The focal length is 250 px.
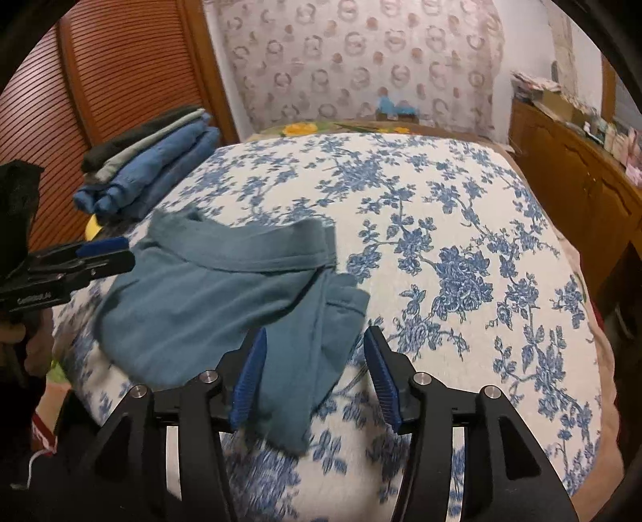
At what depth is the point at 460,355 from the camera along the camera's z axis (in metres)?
0.124

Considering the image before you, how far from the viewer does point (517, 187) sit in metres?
0.222

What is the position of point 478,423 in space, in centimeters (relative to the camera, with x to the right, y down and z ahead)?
(5.2, 5.0, 5.3)

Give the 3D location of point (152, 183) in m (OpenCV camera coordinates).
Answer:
(-0.254, -0.131, 0.313)

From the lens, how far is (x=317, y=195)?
0.847 feet

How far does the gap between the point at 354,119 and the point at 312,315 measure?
2.135m

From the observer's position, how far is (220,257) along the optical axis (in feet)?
0.598

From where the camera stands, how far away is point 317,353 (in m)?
0.128

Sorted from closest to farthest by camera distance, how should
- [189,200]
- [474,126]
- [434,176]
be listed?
[434,176] < [189,200] < [474,126]

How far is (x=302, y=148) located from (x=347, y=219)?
204mm

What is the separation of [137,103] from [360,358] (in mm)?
1186

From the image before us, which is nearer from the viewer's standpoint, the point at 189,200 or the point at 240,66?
the point at 189,200

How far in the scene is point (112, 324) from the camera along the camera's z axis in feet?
0.465

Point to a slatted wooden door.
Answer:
(100, 80)

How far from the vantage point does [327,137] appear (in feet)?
1.245

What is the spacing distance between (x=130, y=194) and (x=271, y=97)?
82.18 inches

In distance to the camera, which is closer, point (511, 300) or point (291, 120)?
point (511, 300)

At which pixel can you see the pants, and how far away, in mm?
[201, 301], 153 mm

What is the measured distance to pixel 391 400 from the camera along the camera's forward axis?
6.9 cm
